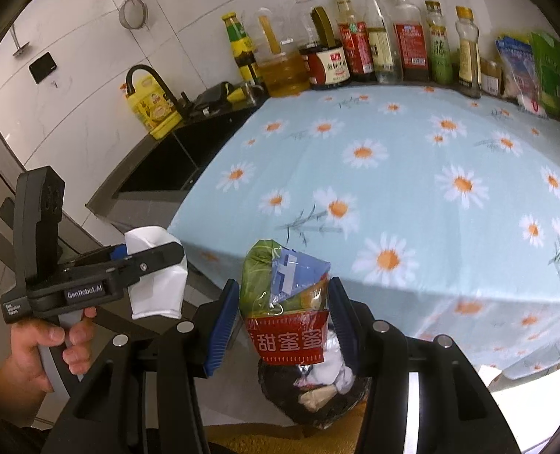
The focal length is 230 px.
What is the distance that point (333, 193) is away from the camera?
0.241m

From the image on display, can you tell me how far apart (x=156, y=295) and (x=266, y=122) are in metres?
0.379

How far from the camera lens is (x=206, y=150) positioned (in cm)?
71.2

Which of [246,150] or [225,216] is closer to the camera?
[225,216]

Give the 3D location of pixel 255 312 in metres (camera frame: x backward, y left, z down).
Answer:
(-0.105, 0.012, 0.042)

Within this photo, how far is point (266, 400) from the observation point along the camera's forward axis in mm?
810

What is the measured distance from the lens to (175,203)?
1.163 feet

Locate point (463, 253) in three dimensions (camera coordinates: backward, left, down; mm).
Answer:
(-147, -160, 23)

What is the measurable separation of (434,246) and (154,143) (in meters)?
0.822

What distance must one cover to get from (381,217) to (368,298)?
0.079 meters

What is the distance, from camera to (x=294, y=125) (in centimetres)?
37.3

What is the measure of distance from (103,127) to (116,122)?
0.055 meters

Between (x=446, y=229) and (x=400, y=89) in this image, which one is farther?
(x=400, y=89)

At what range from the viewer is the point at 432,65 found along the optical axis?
312mm

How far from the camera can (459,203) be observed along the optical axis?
0.175 metres

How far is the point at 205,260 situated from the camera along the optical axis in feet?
1.033

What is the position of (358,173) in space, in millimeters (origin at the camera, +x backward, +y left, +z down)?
(-248, -92, -63)

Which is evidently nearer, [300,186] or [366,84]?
[300,186]

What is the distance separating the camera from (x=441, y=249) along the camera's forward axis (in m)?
0.159

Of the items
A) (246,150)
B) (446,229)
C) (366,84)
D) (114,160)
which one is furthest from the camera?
(114,160)

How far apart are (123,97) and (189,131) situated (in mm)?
304

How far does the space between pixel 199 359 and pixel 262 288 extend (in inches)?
2.13

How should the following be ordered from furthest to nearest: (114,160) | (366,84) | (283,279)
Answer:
1. (114,160)
2. (366,84)
3. (283,279)
